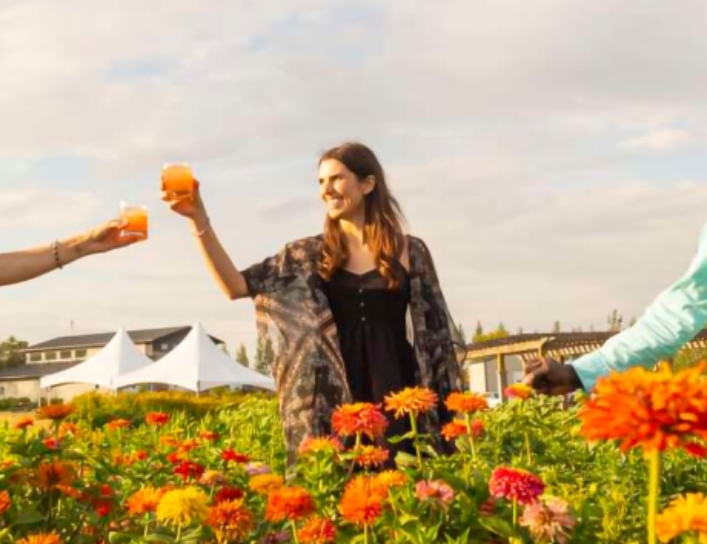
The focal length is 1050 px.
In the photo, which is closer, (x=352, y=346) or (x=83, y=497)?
(x=83, y=497)

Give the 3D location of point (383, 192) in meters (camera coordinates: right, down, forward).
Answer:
(0.13, -0.34, 4.47)

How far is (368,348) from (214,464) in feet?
3.00

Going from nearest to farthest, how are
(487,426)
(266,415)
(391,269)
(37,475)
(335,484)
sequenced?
1. (335,484)
2. (37,475)
3. (391,269)
4. (487,426)
5. (266,415)

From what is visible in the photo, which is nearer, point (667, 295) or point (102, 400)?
point (667, 295)

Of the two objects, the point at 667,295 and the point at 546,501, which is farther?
the point at 667,295

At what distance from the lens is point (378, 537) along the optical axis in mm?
2579

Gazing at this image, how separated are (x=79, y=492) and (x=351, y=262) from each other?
149 centimetres

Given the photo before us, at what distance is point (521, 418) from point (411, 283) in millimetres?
720

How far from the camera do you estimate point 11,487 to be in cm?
325

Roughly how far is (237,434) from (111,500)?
5038mm

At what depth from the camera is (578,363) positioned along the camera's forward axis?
8.94ft

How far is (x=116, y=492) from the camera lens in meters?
3.81

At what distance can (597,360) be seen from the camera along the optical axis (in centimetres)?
280

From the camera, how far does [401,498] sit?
7.91 feet

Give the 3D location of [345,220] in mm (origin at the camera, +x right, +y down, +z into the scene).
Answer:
(-35, -215, 4379)

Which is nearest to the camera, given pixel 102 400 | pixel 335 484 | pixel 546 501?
pixel 546 501

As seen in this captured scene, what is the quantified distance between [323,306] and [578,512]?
6.56 ft

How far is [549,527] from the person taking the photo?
2.21 meters

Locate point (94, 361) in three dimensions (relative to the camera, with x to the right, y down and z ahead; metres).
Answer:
(-6.94, 2.41, 28.34)

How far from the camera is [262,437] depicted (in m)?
7.60

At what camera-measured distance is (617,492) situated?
433 cm

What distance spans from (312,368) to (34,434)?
1155mm
